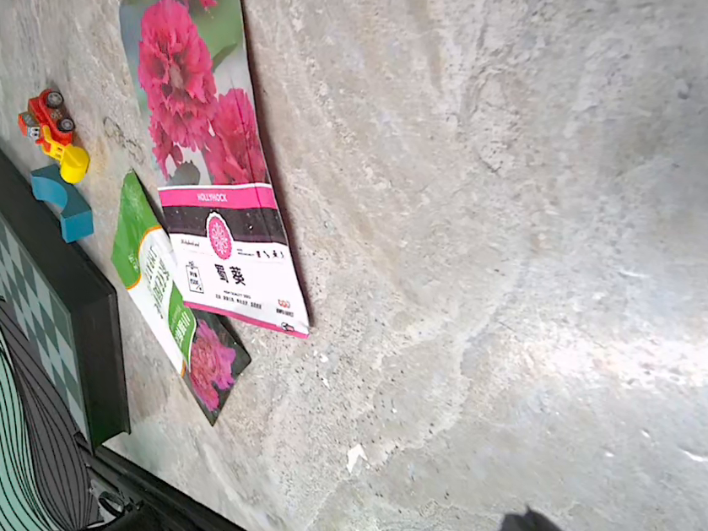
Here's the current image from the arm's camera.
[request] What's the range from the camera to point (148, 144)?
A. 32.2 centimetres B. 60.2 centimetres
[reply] A.
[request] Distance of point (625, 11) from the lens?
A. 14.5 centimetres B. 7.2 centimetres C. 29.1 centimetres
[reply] A.
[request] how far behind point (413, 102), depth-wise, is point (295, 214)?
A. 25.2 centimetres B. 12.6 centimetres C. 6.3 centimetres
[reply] C.
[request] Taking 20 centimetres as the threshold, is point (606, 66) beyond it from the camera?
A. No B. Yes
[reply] A.
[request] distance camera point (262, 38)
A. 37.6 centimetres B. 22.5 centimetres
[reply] B.
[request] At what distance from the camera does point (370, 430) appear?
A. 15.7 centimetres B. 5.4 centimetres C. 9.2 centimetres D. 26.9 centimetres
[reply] D.
